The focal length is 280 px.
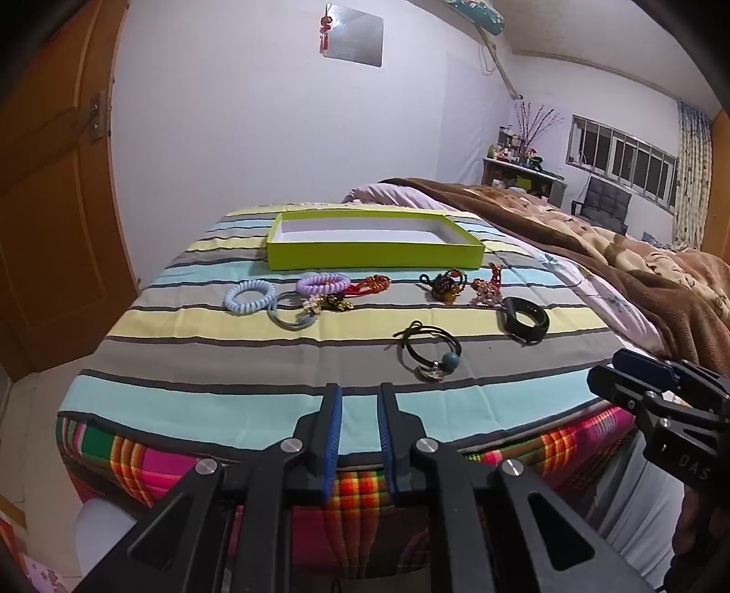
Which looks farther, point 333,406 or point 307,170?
point 307,170

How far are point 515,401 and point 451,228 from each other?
0.335m

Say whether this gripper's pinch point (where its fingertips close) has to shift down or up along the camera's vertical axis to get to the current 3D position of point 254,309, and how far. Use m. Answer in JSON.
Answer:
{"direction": "up", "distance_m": 0.043}

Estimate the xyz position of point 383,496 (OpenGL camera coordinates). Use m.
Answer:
(0.012, -0.095, -0.128)

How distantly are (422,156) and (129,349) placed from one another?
2041 mm

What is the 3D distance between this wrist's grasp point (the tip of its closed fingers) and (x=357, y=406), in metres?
0.046

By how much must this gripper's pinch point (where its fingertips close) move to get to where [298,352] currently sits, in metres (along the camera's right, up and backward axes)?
(-0.048, 0.009, -0.078)

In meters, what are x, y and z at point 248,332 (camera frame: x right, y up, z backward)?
(-0.096, -0.012, -0.225)

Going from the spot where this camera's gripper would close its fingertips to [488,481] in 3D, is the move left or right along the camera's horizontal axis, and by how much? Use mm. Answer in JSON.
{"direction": "right", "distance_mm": 36}

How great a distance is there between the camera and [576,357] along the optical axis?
0.219 metres

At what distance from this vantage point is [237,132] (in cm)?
101.1

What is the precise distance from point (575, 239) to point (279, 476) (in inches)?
37.84

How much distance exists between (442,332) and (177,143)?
4.453 ft

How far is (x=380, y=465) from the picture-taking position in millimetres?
138

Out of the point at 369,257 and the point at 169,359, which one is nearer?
the point at 169,359

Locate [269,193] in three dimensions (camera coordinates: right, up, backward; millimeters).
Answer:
(-474, 644, -1287)

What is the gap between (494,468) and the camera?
0.221 feet

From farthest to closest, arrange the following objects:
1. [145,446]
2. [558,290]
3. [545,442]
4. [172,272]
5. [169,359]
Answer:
[558,290]
[172,272]
[169,359]
[545,442]
[145,446]

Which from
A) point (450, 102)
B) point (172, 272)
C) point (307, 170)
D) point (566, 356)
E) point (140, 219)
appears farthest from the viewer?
point (450, 102)

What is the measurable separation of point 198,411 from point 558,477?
261 millimetres

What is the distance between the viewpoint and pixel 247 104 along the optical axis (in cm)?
94.9

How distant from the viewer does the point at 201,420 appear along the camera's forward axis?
0.484 ft

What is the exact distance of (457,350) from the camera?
219mm

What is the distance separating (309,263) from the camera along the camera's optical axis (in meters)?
0.319

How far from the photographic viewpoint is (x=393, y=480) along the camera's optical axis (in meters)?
0.068

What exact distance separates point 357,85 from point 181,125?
38.04 inches

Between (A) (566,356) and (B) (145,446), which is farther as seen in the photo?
(A) (566,356)
